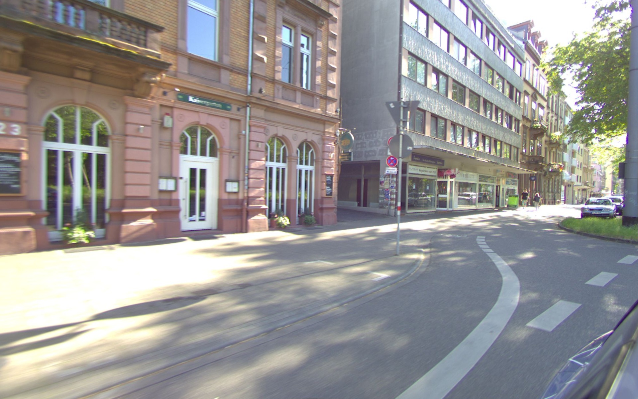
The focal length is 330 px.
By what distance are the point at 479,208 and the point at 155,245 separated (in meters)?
24.9

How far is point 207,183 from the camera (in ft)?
34.6

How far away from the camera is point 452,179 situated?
944 inches

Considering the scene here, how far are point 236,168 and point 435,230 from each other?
7.93m

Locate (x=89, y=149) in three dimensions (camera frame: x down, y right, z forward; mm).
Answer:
(-1115, -5630, 8245)

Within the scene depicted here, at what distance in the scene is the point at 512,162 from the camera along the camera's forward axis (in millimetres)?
31599

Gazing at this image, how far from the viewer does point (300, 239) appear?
31.5 ft

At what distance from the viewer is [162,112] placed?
30.4 ft

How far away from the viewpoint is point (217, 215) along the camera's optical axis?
10797mm

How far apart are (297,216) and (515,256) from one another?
301 inches

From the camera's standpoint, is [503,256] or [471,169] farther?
[471,169]

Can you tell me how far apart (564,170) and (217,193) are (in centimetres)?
5120

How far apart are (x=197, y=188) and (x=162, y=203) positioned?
123 cm

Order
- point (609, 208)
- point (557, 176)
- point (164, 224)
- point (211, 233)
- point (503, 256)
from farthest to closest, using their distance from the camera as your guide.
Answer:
1. point (557, 176)
2. point (609, 208)
3. point (211, 233)
4. point (164, 224)
5. point (503, 256)

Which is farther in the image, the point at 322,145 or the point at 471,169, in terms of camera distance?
the point at 471,169

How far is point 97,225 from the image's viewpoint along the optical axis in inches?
331

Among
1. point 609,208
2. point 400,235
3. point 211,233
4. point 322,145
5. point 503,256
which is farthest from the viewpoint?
point 609,208

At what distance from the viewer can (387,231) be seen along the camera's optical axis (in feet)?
39.8

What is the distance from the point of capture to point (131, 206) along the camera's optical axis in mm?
8547

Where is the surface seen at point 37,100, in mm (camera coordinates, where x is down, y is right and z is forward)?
(-2023, -6139, 7293)

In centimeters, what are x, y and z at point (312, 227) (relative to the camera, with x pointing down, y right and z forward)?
(113, -7, 1214)

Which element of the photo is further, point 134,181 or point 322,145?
point 322,145

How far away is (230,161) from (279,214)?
2593 millimetres
